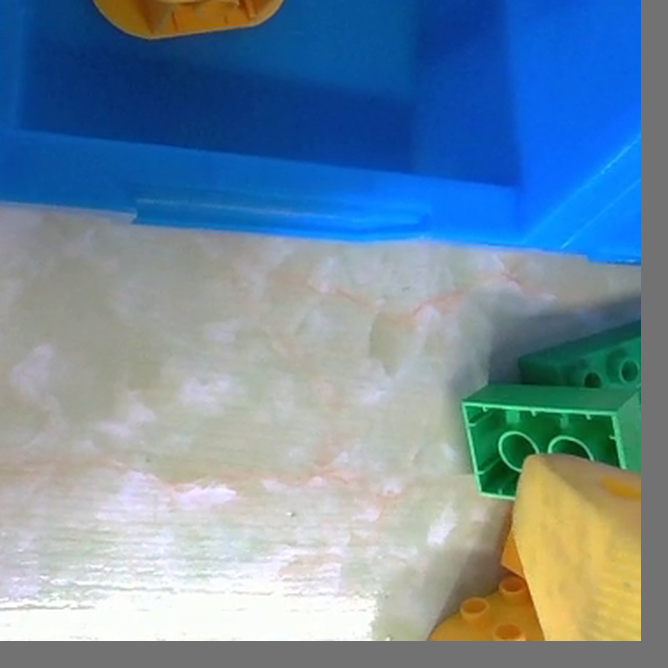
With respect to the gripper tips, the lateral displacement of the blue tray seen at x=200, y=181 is 1.0 cm to the left.
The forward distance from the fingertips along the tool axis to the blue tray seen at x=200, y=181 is 7.0 cm.
